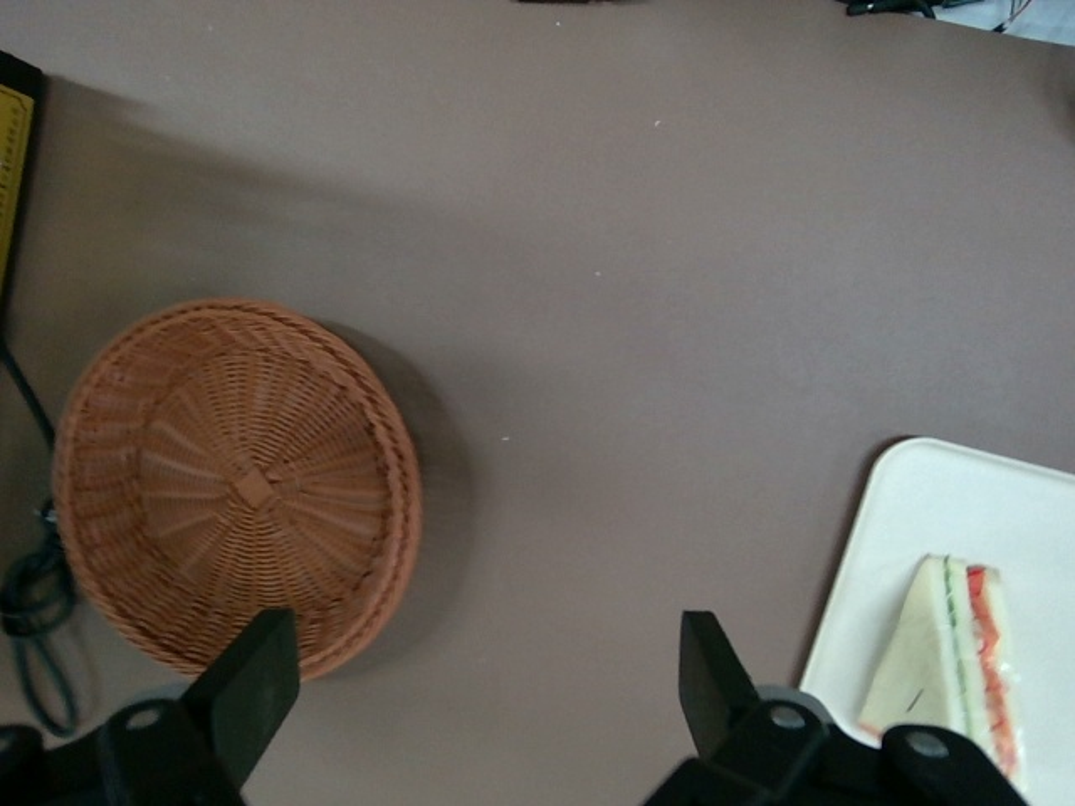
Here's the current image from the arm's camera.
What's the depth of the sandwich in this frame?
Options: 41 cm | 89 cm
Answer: 41 cm
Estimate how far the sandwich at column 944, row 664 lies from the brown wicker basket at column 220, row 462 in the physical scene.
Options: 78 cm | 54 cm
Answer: 54 cm
